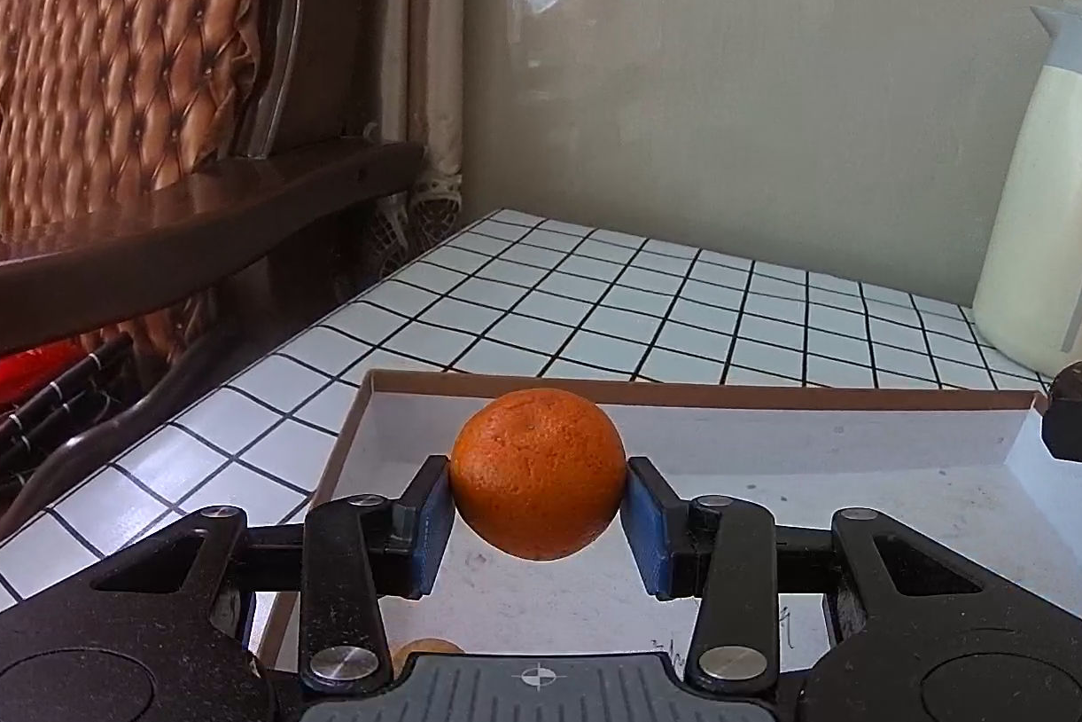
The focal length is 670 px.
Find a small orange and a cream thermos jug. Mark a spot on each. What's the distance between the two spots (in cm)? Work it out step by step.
Small orange: at (537, 461), depth ~ 13.2 cm
Cream thermos jug: at (1073, 225), depth ~ 33.7 cm
Difference across the image ~ 37.2 cm
Depth difference = 33.7 - 13.2 = 20.5 cm
Distance = sqrt(difference across the image**2 + depth difference**2) = sqrt(37.2**2 + 20.5**2) = 42.5 cm
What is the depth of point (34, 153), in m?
0.572
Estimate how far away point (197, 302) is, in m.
0.484
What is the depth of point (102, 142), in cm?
51.8
